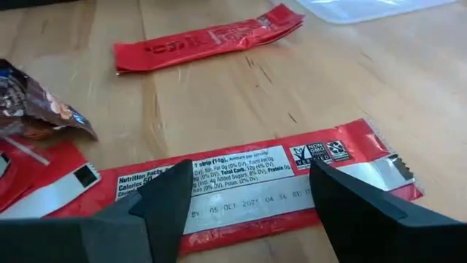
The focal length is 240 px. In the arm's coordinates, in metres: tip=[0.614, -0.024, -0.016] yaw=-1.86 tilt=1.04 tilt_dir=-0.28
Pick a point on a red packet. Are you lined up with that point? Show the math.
Red packet: pixel (255, 182)
Going straight down, the gripper lands at: (255, 179)
Offset right in the image ≈ 0.000 m
Offset up in the image ≈ -0.001 m
Image right, in the arm's axes = (cos(yaw), sin(yaw)) = (cos(-1.86), sin(-1.86)) = (-0.285, -0.958)
Image up, in the arm's axes = (-sin(yaw), cos(yaw)) = (0.958, -0.285)
Move = offset right * image right + offset up * image up = 0.000 * (-0.285, -0.958) + (-0.001) * (0.958, -0.285) = (-0.001, 0.000) m
New position = tip + move = (0.614, -0.024) + (-0.001, 0.000) = (0.613, -0.024) m
Length of the move = sqrt((-0.001)^2 + 0.000^2) = 0.001 m
Lined up (within 0.02 m)? 0.001 < 0.02, so yes
